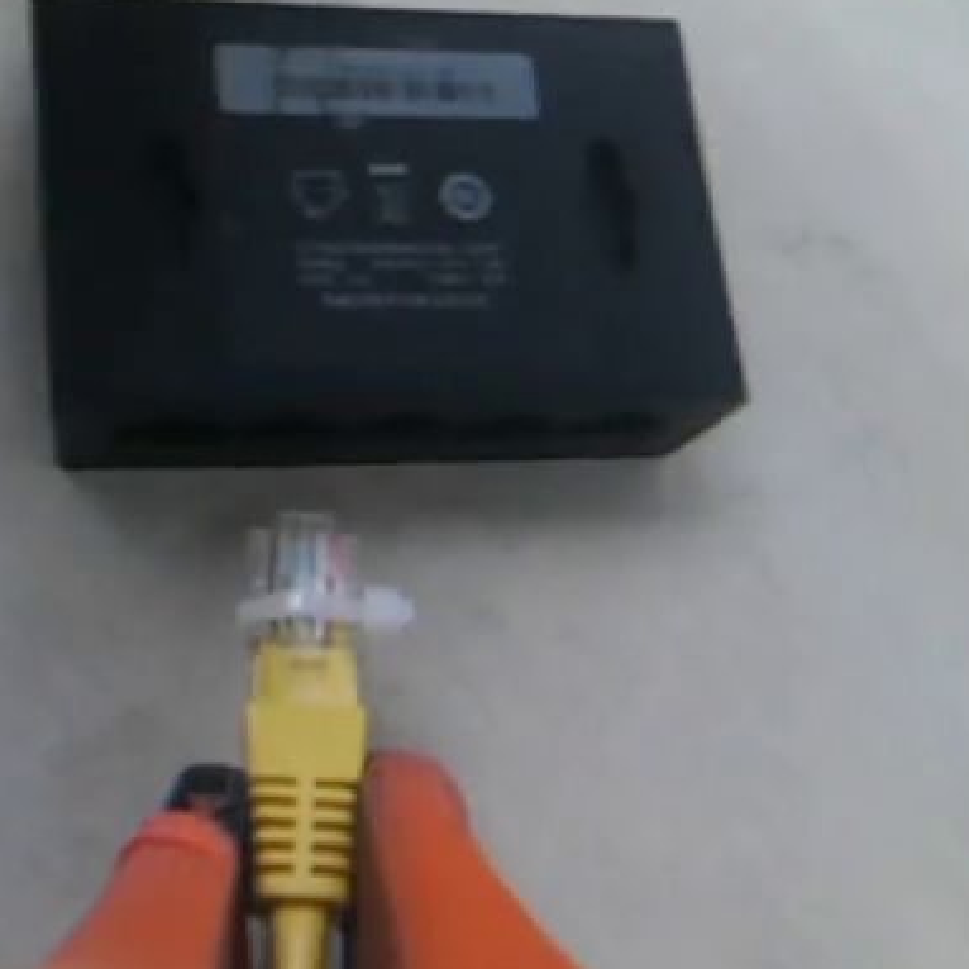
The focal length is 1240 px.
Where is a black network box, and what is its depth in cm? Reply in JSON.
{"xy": [352, 234], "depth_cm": 14.5}
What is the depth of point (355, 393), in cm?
14.1
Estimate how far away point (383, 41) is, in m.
0.15
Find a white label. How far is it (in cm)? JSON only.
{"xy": [352, 82], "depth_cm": 15.1}
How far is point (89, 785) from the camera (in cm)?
14.6
